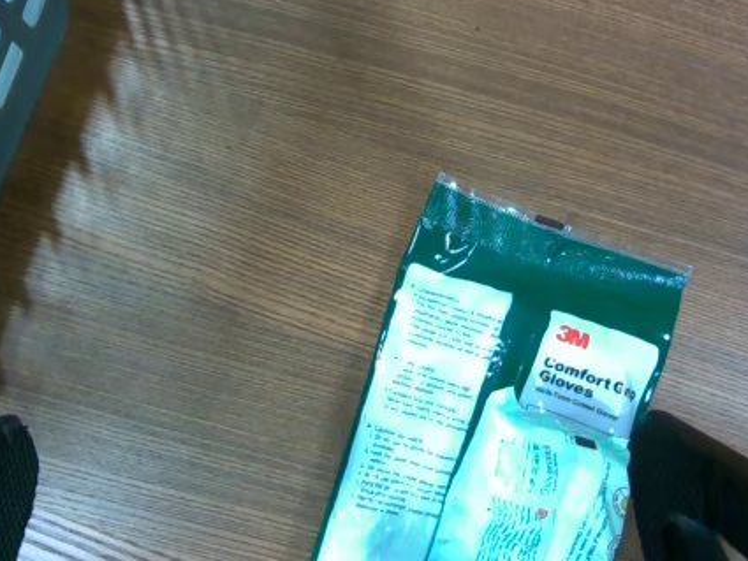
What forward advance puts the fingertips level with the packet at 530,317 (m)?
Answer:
0.158 m
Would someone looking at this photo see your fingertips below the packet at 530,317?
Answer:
Yes
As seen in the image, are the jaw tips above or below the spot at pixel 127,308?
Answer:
Below
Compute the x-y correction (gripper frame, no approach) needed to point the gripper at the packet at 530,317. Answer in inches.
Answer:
Right by 3.7 in / down by 3.1 in
